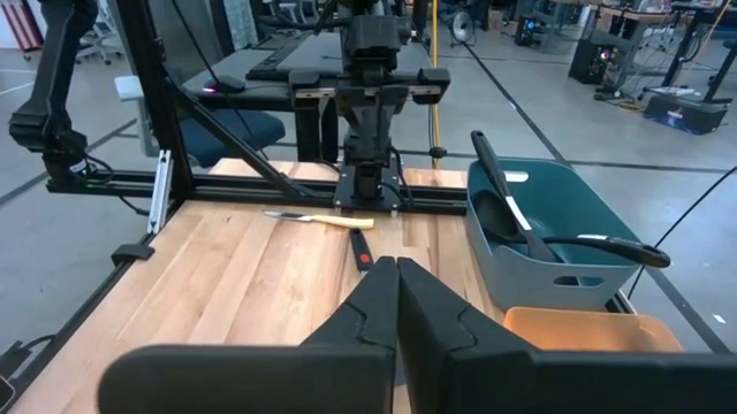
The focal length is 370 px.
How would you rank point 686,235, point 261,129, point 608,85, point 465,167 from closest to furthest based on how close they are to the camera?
point 261,129
point 686,235
point 465,167
point 608,85

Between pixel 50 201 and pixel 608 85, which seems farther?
pixel 608 85

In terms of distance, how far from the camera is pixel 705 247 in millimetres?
2028

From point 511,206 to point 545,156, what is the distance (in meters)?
2.664

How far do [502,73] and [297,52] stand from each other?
4.613m

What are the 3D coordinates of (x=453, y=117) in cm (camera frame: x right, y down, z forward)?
(85.0, -88.6, 360.3)

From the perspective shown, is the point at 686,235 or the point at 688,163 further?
the point at 688,163

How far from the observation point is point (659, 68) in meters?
4.342

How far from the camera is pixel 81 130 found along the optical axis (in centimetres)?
298.8

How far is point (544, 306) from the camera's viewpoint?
48.5 cm

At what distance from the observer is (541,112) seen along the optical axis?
3781 millimetres

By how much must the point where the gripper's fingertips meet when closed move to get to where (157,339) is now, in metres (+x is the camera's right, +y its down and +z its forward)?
(-0.275, 0.147, 0.363)

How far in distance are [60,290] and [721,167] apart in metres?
4.316

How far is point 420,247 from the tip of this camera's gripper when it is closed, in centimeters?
53.7

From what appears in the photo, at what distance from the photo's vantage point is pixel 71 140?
0.697m

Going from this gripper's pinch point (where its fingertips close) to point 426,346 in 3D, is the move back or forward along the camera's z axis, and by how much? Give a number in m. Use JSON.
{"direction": "back", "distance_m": 0.038}

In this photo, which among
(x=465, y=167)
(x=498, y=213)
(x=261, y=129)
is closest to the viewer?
(x=498, y=213)

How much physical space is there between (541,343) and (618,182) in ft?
8.824

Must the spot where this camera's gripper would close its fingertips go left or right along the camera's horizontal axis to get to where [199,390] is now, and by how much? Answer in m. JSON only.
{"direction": "left", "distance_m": 0.026}

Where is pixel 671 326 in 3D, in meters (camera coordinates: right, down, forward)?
(1.313, 0.498, 1.580)

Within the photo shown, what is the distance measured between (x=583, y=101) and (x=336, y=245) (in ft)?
14.566

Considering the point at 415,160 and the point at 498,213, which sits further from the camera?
the point at 415,160

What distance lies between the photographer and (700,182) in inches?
104.18

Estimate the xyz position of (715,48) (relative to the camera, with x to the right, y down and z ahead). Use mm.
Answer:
(4534, -2080, 4794)

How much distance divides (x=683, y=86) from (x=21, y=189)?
5876 millimetres

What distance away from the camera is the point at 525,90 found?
4.431m

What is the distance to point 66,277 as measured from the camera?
1.664 metres
